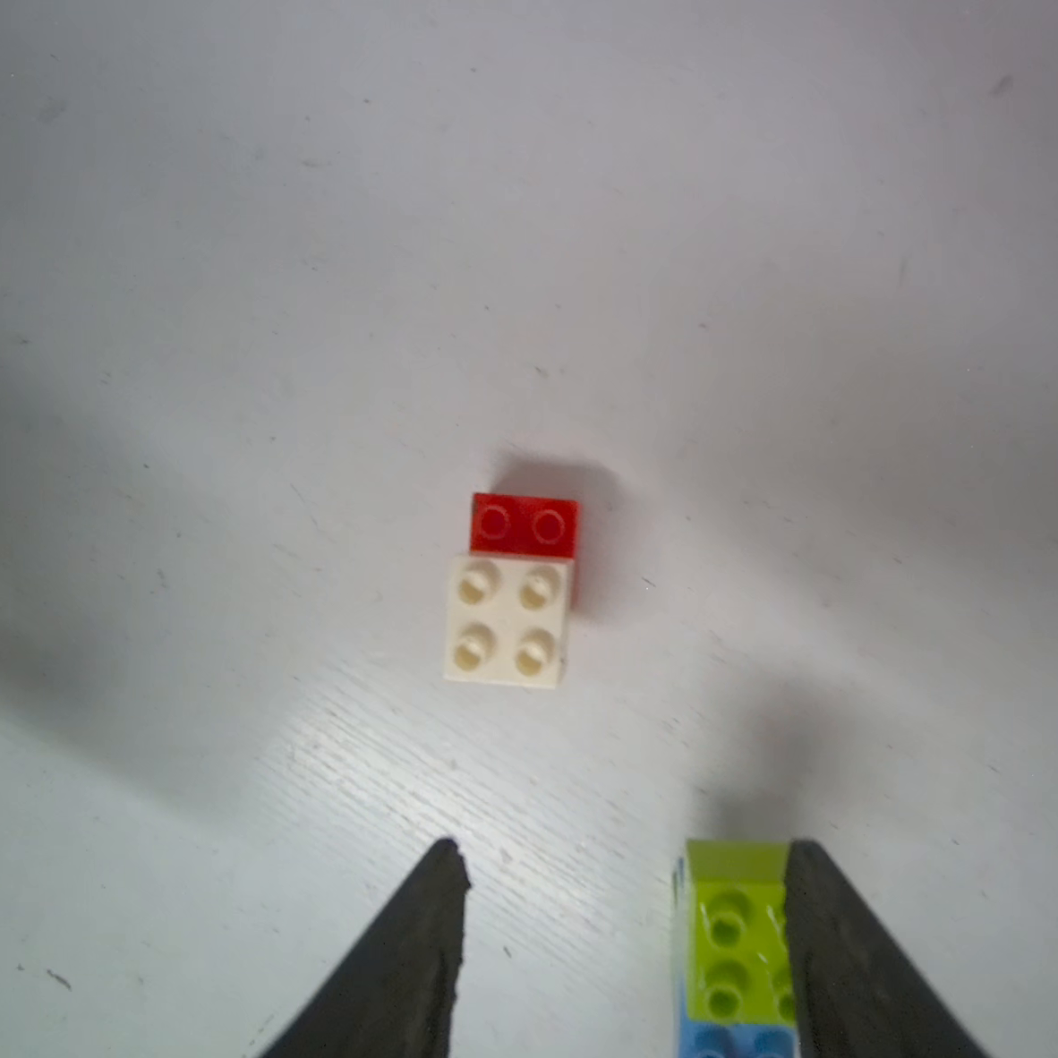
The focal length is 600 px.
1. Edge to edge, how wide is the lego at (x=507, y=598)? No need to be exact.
30 mm
